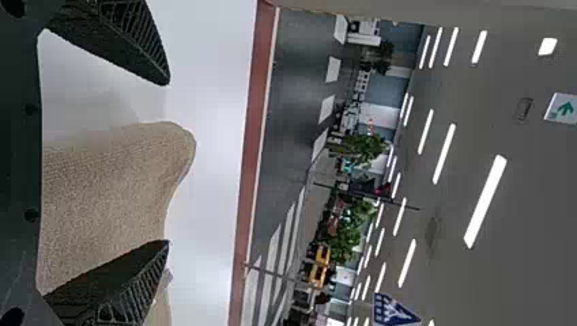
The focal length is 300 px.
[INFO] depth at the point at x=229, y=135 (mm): 472
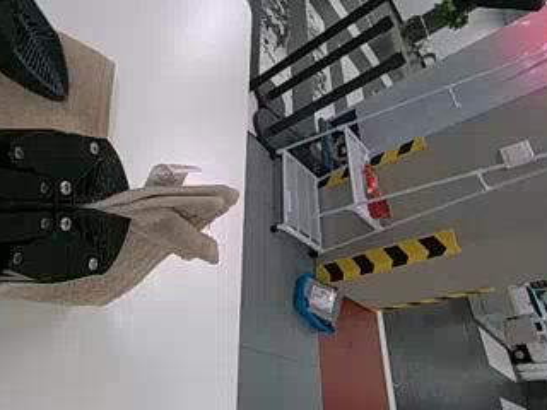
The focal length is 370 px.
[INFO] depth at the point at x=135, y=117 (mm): 407
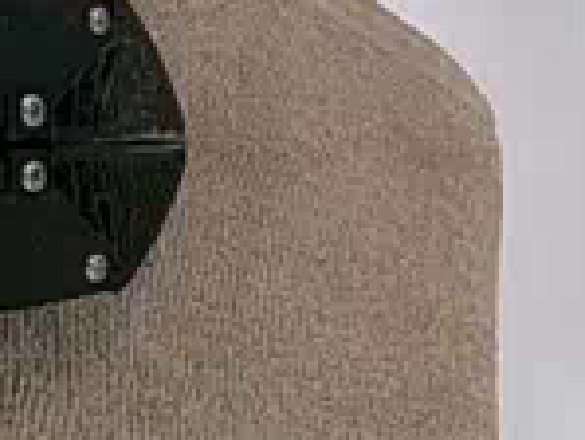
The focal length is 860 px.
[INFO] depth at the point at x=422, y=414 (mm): 279
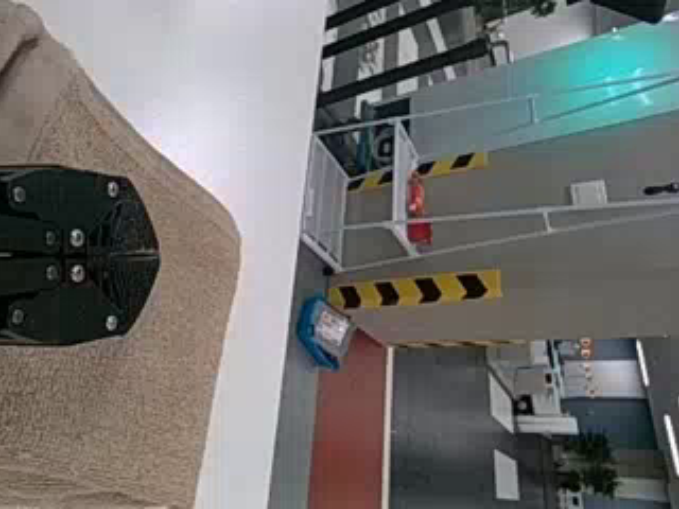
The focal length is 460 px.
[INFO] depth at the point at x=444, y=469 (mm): 3820
